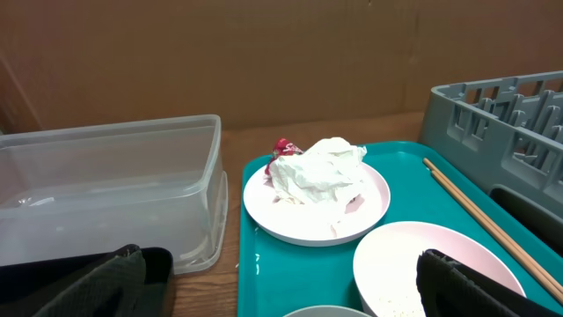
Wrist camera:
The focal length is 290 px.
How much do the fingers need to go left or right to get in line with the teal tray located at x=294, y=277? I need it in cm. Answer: Lining my fingers up with the teal tray located at x=294, y=277 takes a sideways move of 1.2 centimeters right.
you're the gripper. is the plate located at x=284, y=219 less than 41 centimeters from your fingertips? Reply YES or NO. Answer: YES
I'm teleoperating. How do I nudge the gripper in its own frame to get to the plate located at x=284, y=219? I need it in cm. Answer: The hand-frame displacement from the fingertips to the plate located at x=284, y=219 is 0.3 centimeters right, 14.6 centimeters down and 20.8 centimeters forward.
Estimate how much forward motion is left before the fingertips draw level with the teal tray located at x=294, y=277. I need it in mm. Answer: Only counting the approach direction, the teal tray located at x=294, y=277 is forward of the fingertip plane by 128 millimeters.
